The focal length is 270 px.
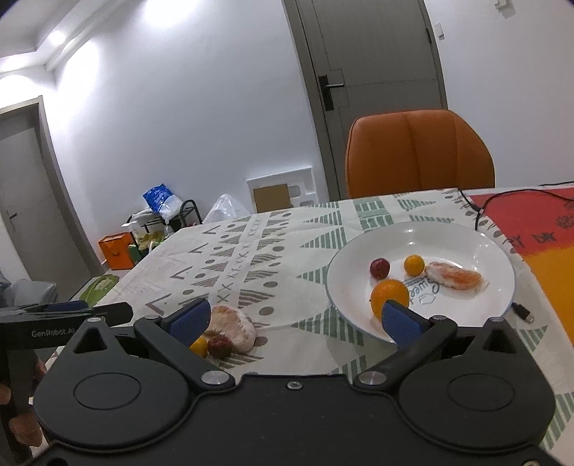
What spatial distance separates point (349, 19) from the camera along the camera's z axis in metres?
1.220

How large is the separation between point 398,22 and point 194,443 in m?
1.902

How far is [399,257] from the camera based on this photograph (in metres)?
0.321

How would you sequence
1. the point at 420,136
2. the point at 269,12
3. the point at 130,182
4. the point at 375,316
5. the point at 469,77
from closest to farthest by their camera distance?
the point at 375,316 < the point at 420,136 < the point at 469,77 < the point at 269,12 < the point at 130,182

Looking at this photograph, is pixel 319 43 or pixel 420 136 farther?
pixel 319 43

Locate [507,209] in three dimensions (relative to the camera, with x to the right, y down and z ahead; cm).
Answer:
(39.6, -5.1, 37.9)

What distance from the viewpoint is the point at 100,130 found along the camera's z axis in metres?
1.748

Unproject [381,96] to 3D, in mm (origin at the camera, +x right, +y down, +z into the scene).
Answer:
(536, -864, 1429)

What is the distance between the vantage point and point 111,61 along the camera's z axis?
1.454 metres

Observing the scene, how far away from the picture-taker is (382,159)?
2.335ft

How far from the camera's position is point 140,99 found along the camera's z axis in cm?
161.0

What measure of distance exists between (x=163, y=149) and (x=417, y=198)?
1.889 metres

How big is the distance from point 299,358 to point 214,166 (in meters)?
1.778

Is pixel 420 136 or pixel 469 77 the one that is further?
pixel 469 77

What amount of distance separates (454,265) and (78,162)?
9.642 ft

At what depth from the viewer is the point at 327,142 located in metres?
1.623

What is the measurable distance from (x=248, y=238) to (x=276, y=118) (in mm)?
1340

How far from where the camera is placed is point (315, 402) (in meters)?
0.049

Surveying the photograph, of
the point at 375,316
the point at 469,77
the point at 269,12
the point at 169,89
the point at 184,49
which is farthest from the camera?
the point at 169,89

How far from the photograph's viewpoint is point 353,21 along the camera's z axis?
1.223 meters

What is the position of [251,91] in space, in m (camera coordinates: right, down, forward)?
(-0.276, -0.933, 1.533)

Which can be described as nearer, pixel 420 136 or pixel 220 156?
pixel 420 136

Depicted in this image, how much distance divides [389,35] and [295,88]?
70.9cm
